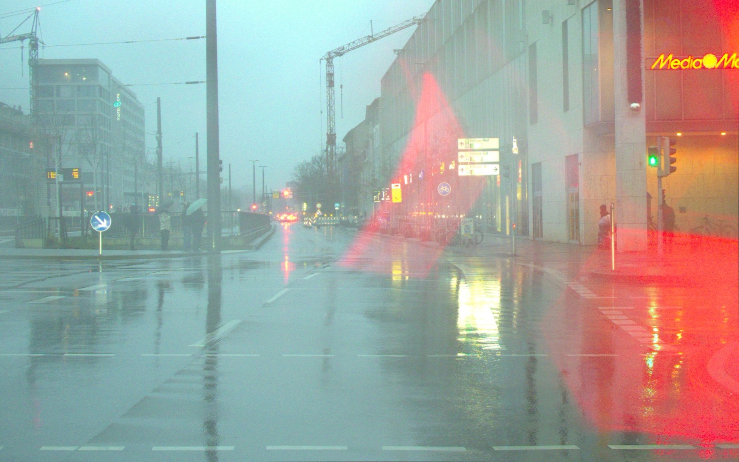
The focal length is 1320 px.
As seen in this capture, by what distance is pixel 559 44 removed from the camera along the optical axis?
57256 millimetres

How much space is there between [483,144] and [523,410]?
448 inches

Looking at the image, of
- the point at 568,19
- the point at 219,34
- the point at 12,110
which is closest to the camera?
the point at 12,110

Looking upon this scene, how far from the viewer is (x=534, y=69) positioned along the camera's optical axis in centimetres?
5619

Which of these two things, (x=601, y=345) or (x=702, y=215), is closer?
(x=702, y=215)

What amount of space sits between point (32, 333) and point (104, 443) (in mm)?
31613

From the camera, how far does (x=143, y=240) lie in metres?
47.4

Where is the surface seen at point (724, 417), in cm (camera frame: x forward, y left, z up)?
(951, -258, -137)

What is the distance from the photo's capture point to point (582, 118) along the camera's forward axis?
173 ft

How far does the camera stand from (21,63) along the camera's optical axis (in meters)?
38.6

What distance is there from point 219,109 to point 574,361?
1862cm

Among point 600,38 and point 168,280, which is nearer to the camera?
point 168,280

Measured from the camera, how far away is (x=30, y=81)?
3870 centimetres

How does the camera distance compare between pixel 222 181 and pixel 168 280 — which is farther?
pixel 222 181

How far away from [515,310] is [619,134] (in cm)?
997

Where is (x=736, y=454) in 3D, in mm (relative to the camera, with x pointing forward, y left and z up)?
(8100, -2267, -1393)

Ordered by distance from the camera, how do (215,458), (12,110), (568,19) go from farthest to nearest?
1. (568,19)
2. (12,110)
3. (215,458)

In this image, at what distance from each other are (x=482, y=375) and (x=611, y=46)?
15903mm

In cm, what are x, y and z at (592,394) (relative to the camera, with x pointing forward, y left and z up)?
(5595, -957, -710)

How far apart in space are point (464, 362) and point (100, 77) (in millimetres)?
23738

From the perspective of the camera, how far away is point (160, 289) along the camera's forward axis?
39642mm

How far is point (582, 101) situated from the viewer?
52851mm

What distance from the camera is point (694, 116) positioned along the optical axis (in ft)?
158
